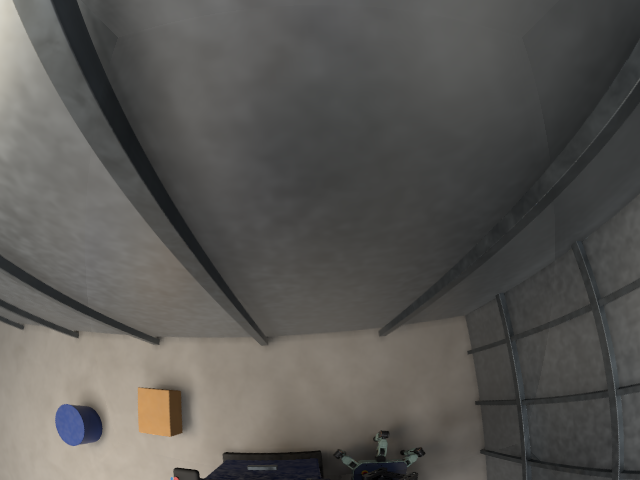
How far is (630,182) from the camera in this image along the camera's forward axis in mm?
677

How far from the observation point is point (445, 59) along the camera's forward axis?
37.7 cm

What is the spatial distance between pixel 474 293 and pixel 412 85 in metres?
1.644

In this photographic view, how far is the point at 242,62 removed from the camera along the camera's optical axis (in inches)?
14.50

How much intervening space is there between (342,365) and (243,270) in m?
1.519

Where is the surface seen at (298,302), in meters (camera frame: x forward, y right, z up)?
(1.448, -0.106, -0.308)

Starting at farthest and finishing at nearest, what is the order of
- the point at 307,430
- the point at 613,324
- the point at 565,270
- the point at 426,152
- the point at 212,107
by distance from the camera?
1. the point at 307,430
2. the point at 565,270
3. the point at 613,324
4. the point at 426,152
5. the point at 212,107

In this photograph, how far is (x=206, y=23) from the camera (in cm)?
30.3

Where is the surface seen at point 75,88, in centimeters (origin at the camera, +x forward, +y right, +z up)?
(26.8, -32.6, 20.2)

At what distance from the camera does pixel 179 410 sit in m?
1.890

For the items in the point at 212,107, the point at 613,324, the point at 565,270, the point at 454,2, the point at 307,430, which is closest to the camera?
the point at 454,2

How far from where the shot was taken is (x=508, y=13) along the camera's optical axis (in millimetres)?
288

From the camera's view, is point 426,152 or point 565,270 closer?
point 426,152

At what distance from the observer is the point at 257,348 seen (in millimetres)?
2226

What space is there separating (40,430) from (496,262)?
4.010 m

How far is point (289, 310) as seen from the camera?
1576 mm

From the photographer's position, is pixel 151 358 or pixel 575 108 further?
pixel 151 358

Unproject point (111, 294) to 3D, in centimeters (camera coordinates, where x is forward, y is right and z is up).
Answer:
(120.2, -102.0, -26.7)

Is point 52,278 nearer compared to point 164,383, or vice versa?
point 52,278

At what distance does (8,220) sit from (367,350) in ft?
7.756

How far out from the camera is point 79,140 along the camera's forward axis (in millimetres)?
424

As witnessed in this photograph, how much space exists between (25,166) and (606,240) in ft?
6.989

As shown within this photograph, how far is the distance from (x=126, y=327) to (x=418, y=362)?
223.3cm
